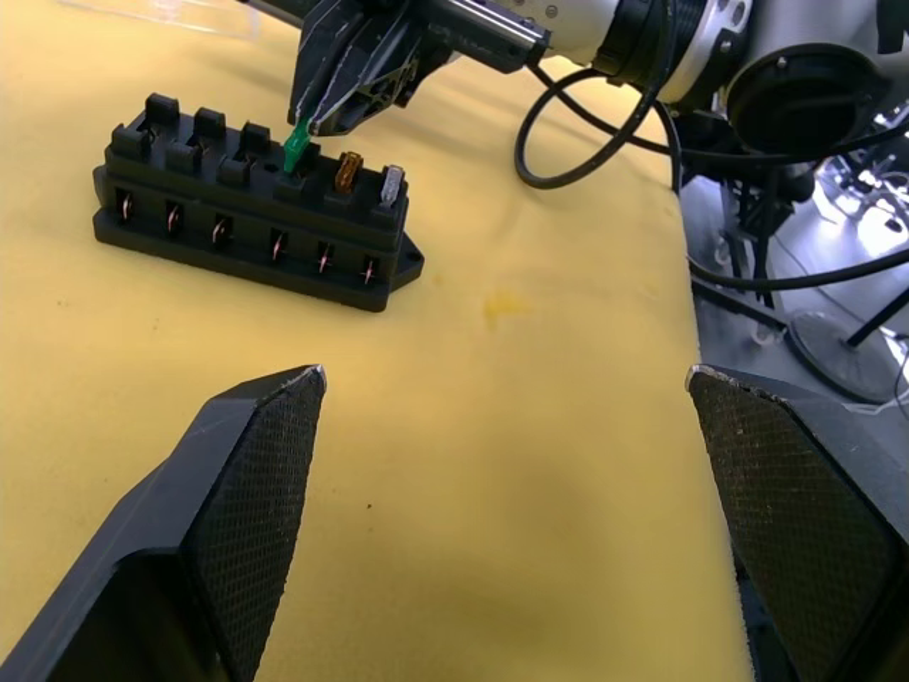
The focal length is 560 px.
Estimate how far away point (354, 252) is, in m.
0.186
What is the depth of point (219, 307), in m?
0.178
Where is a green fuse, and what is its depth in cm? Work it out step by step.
Pixel: (294, 145)
Edge pixels: (284, 166), (307, 124)
Size in the image = √((307 − 284)² + (166 − 124)²) = 48 px
Real size ≈ 1.6 cm
Distance = focal length × real size ÷ size in the image = 560 × 1.6 ÷ 48 = 18.7 cm
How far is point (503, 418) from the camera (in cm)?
18.1
